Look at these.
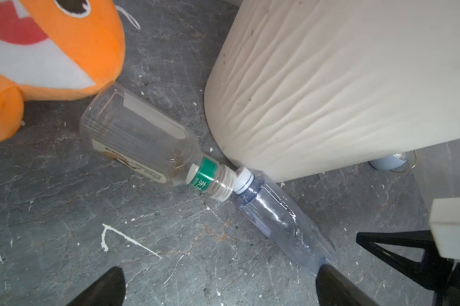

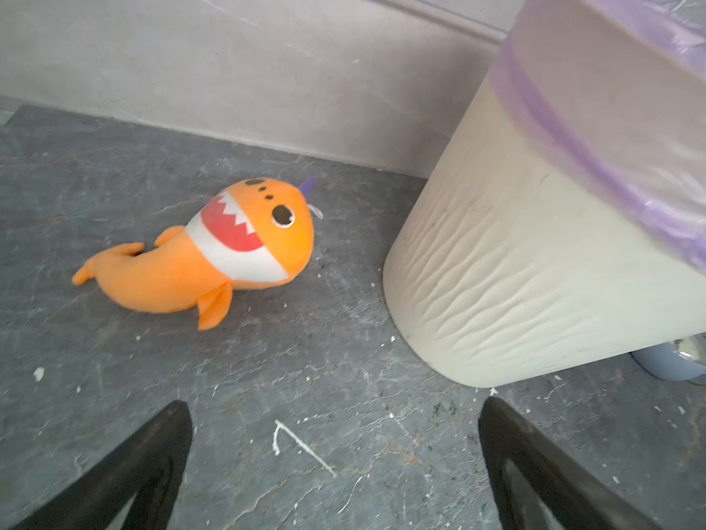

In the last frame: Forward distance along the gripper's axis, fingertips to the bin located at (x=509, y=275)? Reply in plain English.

Around 12.3cm forward.

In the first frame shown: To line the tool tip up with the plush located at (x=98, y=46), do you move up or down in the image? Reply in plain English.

The answer is up.

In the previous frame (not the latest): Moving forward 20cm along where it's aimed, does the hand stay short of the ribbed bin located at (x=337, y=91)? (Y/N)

N

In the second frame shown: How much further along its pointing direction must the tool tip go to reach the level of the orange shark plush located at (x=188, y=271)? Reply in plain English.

17.0cm along the approach axis.

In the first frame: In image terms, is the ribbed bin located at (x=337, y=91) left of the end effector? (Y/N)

N

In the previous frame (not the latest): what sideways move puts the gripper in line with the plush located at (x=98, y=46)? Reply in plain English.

About 10.1cm to the left.

